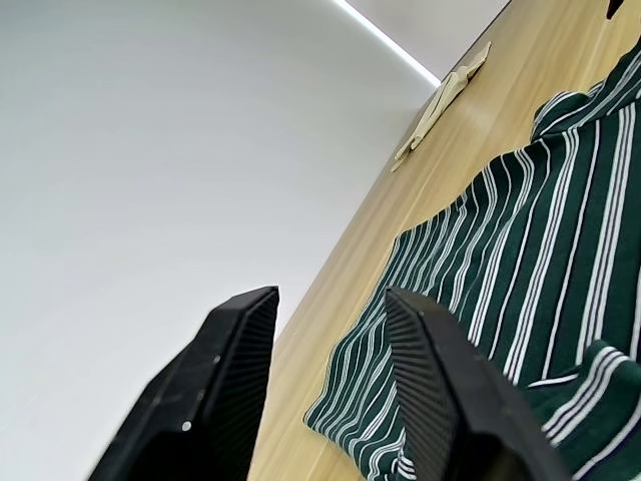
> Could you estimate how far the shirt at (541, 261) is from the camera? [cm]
18.4 cm
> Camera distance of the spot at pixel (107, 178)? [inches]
25.9 in
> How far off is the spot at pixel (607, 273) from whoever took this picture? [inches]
5.8 in
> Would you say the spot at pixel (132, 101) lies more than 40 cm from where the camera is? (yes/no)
yes
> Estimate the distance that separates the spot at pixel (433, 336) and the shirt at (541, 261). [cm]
15.8 cm
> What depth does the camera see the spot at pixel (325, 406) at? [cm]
33.6 cm
